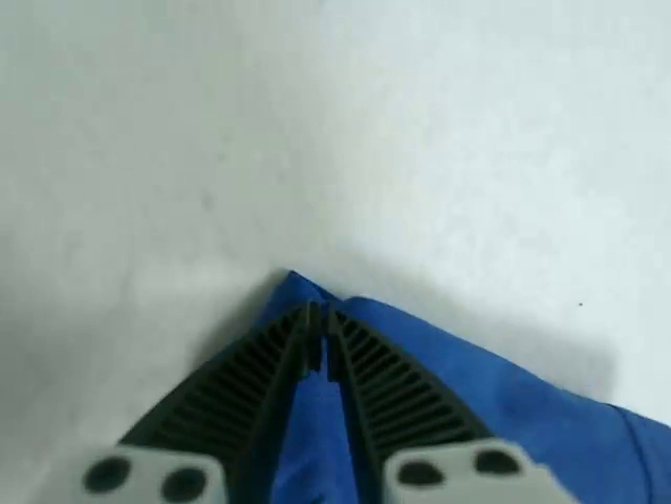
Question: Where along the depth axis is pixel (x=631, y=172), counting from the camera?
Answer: approximately 151 millimetres

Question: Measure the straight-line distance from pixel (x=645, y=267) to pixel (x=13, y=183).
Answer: approximately 192 millimetres

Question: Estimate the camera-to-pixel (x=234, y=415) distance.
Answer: approximately 90 millimetres

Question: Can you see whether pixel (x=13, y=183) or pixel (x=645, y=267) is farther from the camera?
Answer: pixel (x=645, y=267)

